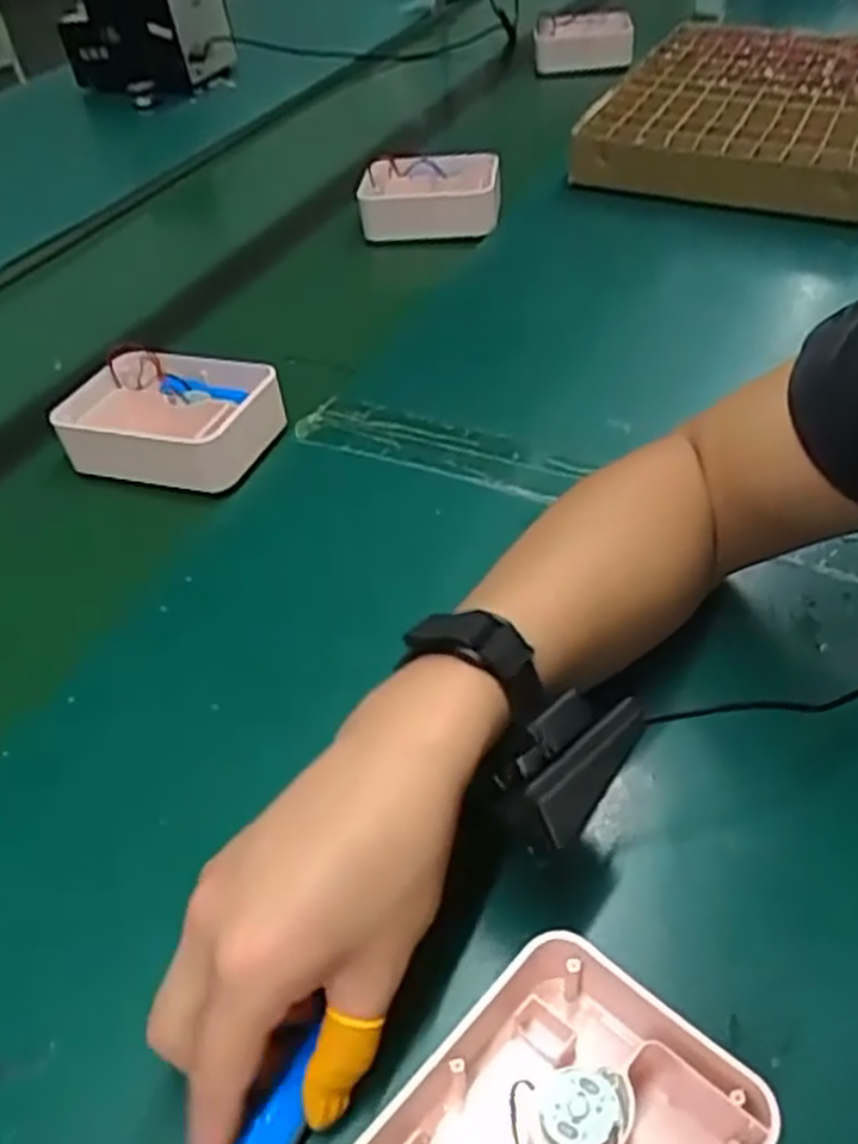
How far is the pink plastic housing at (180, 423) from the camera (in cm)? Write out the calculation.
Edge pixels: (54, 408), (281, 434)
Physical size ≈ 15.6 cm
Size in the image = √((281 - 54)² + (434 - 408)²) = 228 px
Focal length ≈ 900 px
Depth = focal length · physical size / size in the image = 900 · 15.6 / 228 = 61.6 cm
